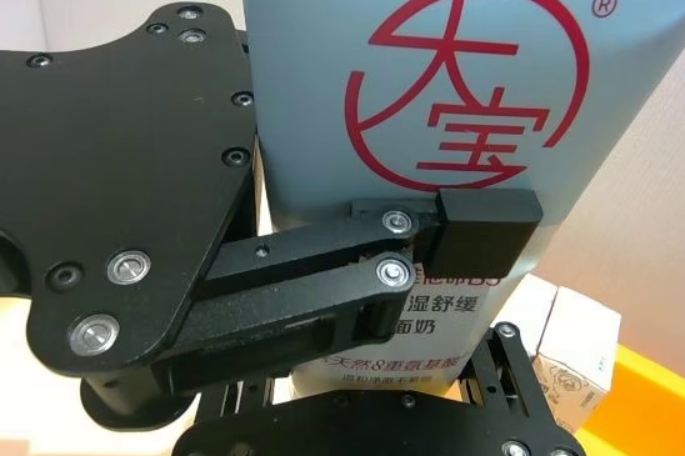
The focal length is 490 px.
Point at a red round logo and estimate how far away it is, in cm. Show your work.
Pixel: (483, 126)
Edge pixels: (367, 164), (565, 6)
Size in pixels = sqrt((565 - 367)^2 + (164 - 6)^2) = 253 px
Physical size: about 3.8 cm
Depth = focal length * physical size / size in pixels = 490 * 3.8 / 253 = 7.4 cm
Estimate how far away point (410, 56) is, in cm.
7.4
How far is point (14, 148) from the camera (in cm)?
7.9
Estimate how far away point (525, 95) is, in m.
0.078
